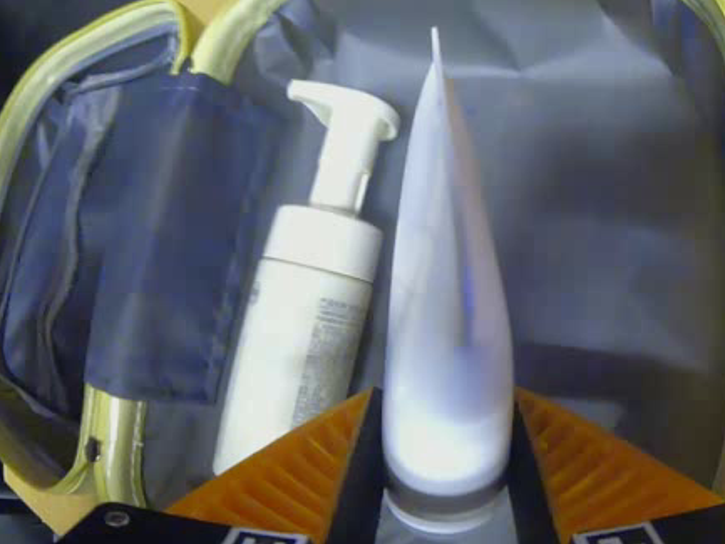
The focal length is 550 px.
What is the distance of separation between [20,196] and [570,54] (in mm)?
337

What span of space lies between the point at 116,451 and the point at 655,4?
277 mm

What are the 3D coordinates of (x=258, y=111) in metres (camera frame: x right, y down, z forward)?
(-0.044, -0.073, 0.210)

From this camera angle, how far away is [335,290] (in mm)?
187

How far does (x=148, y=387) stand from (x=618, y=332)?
0.568 feet

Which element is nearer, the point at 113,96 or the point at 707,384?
the point at 707,384

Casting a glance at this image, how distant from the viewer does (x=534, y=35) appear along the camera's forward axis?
6.98 inches

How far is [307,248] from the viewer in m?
0.186

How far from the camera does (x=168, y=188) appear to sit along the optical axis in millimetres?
194

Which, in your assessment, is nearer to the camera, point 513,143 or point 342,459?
point 342,459

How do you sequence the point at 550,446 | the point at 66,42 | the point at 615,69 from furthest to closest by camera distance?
the point at 66,42 → the point at 615,69 → the point at 550,446

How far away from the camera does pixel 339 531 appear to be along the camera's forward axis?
91 mm

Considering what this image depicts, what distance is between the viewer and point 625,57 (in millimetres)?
168

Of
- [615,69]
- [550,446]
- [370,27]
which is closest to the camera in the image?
[550,446]

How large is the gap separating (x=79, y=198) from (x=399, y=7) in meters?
0.216

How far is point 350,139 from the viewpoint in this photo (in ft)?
0.643

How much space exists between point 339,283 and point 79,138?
0.738ft

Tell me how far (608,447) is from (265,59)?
0.201m

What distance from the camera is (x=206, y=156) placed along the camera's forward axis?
0.656 ft

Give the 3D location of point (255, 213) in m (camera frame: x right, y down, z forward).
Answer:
(-0.045, -0.026, 0.219)

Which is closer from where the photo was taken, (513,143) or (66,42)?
(513,143)

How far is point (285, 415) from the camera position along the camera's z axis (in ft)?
0.612

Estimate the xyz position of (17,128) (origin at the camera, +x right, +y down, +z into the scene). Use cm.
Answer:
(-23.3, -9.1, 29.4)
